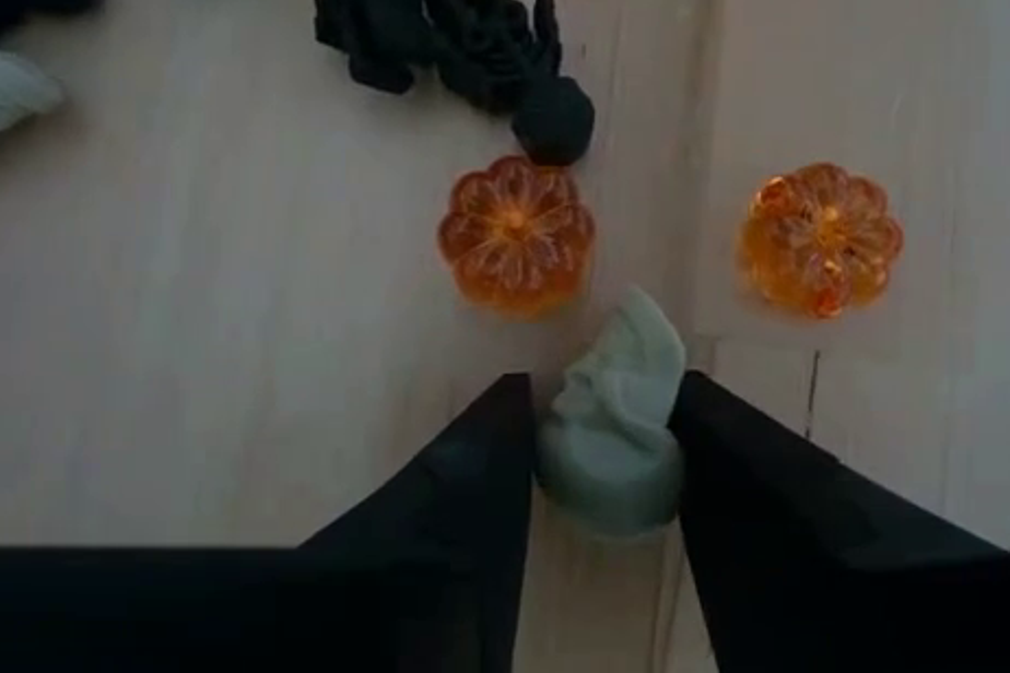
1. How wide should I open the fingers to get around the orange pumpkin @ <519, 232>?
approximately 2.2cm
2. How long is the cream skull @ <613, 422>, measured along its longest visible side?
approximately 3.1cm
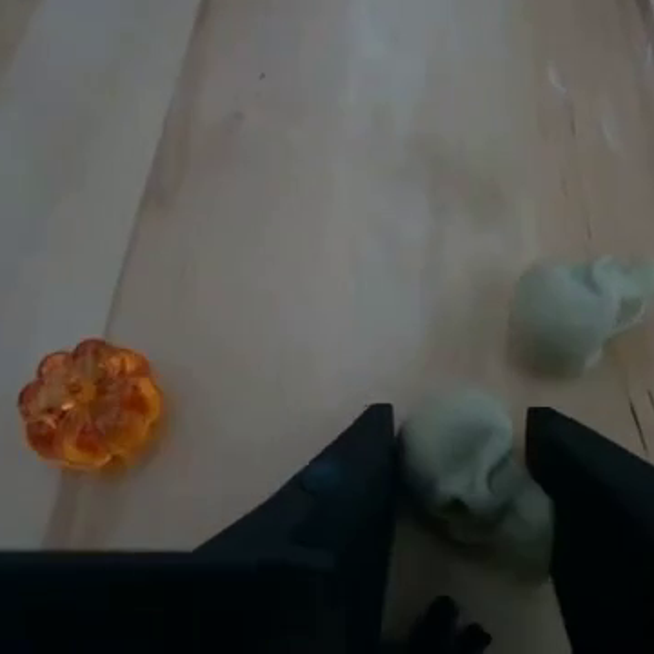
3. How wide should I open the fingers to get around the free pale cream skull @ <582, 311>?
approximately 2.5cm
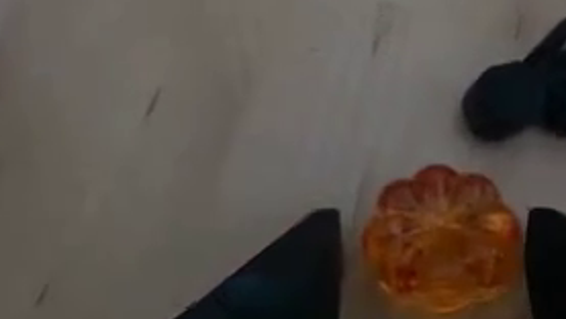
4. How wide should I open the fingers to get around the orange pumpkin trinket @ <440, 238>?
approximately 2.3cm
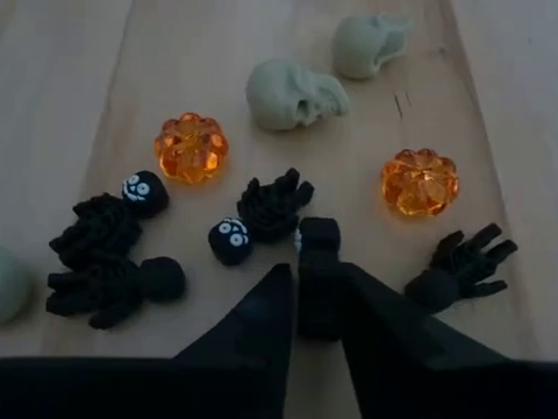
5. How wide should I open the fingers to get around the skulls @ <293, 94>?
approximately 2.2cm
